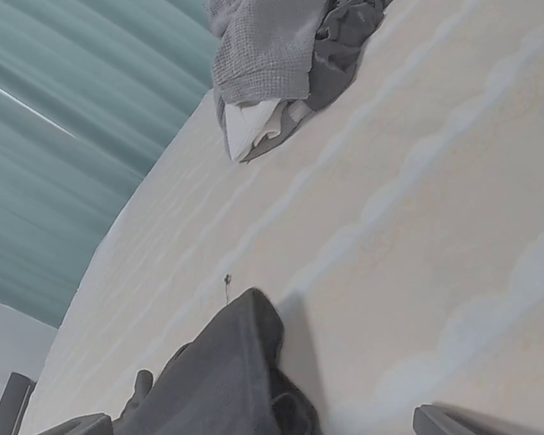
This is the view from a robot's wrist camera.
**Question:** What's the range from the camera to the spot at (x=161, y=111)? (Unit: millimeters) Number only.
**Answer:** 1506

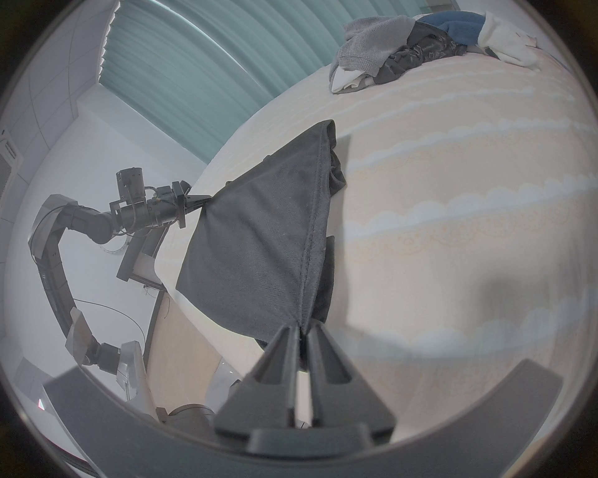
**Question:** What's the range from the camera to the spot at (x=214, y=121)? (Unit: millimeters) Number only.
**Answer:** 1579

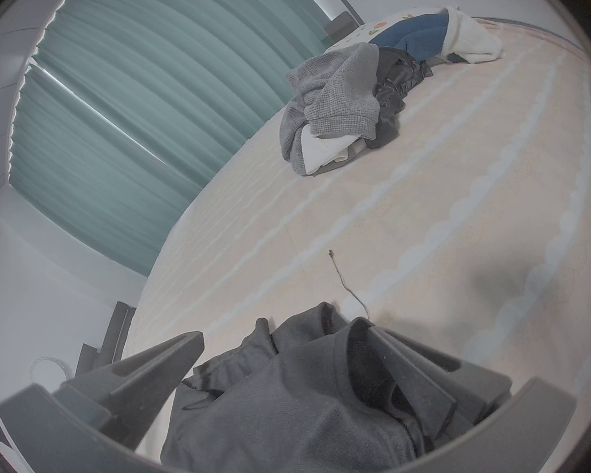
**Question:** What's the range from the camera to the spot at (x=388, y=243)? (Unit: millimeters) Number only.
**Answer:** 143

